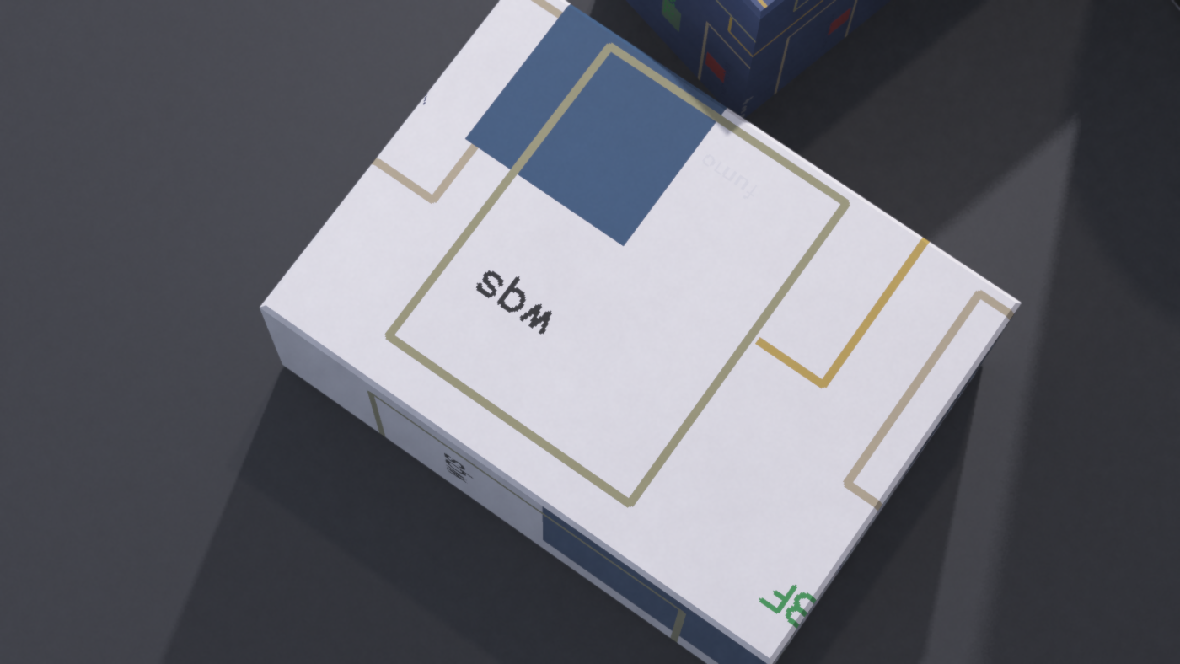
**Can you tell how far point (x=1059, y=2) is from the camera, in millimetres? Use a full sentence.**
The photo places point (x=1059, y=2) at a depth of 459 millimetres.

**Range to point (x=96, y=162), in millimetres? Use a full sentence.**
The camera sees point (x=96, y=162) at a depth of 447 millimetres.

**Give me the depth of point (x=731, y=47). (in millimetres) Use a full sentence.**
The estimated depth of point (x=731, y=47) from the camera is 426 millimetres.

**From where this photo was taken, how far away is point (x=580, y=299), in millimetres? Use a full sentence.**
Point (x=580, y=299) sits 403 millimetres from the camera.

**Say the depth of point (x=1007, y=480). (in millimetres) Use a full sentence.**
Point (x=1007, y=480) is at a depth of 434 millimetres.

**Determine whether point (x=443, y=500) is located at a distance greater than 200 millimetres from the camera. Yes or no?**
Yes.

